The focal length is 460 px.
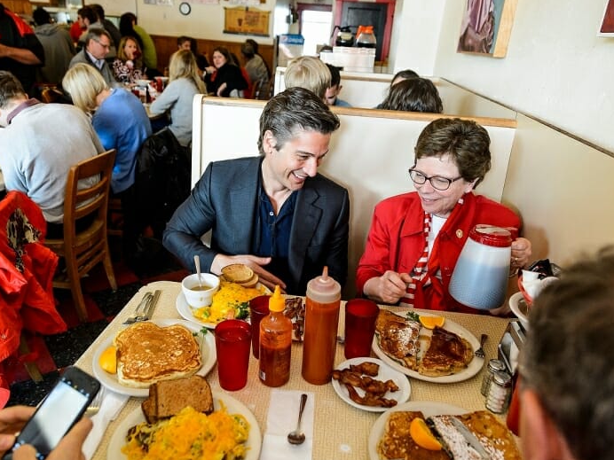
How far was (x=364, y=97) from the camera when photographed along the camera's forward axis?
3969mm

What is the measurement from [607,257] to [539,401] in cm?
18

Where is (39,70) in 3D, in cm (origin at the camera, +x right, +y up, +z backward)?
(-322, 192, -539)

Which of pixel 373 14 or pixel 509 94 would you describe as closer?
pixel 509 94

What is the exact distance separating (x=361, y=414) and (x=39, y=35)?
677cm

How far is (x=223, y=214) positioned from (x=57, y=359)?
1317mm

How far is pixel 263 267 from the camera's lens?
1848mm

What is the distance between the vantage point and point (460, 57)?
337 cm

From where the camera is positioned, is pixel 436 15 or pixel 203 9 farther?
pixel 203 9

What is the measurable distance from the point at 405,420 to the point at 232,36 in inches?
348

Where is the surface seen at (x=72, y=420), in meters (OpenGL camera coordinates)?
(-0.39, -0.32, -0.75)

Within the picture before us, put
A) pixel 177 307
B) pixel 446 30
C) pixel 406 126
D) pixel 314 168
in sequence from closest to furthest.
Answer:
pixel 177 307
pixel 314 168
pixel 406 126
pixel 446 30

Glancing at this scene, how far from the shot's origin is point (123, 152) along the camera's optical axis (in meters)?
3.41

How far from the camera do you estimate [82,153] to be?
8.55ft

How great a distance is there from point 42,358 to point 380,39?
7.15m

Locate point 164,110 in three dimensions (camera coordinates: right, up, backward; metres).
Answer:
(-1.33, 1.12, -4.22)

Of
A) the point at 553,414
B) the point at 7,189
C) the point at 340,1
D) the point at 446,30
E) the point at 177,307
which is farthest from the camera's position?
the point at 340,1

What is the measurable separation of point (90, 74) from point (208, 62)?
5255 millimetres

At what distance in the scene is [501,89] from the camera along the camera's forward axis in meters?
2.39

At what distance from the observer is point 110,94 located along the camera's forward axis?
3378mm

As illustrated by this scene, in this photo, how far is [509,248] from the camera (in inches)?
48.1

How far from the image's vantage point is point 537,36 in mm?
1996
